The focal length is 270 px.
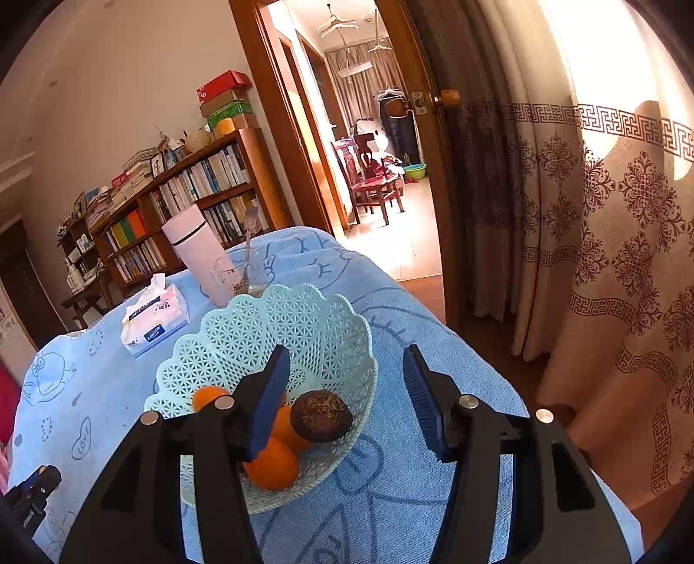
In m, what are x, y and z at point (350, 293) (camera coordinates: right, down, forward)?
(0.008, 0.010, 0.298)

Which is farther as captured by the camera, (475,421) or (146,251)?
(146,251)

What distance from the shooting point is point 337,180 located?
7.937ft

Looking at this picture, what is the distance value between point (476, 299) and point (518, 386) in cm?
41.1

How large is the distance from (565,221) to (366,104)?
4.708 meters

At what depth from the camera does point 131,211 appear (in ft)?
4.438

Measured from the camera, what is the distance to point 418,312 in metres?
0.231

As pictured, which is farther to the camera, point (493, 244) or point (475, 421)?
point (493, 244)

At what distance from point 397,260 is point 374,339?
1833mm

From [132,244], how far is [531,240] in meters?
2.187

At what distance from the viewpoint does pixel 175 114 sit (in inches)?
40.50

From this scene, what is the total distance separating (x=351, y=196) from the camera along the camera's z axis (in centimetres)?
278.8

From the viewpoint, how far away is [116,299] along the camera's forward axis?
63.79 inches

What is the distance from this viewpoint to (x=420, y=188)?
344.3 cm

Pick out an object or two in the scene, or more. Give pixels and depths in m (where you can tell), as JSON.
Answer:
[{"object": "dark wrinkled fruit", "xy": [321, 415], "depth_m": 0.148}, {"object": "patterned curtain", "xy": [607, 260]}, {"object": "oranges", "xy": [270, 463], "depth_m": 0.126}]

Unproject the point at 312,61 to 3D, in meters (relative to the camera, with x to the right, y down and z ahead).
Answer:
(-0.452, -3.305, 2.913)

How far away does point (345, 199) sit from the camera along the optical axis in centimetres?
265.8

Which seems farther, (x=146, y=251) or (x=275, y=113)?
(x=146, y=251)
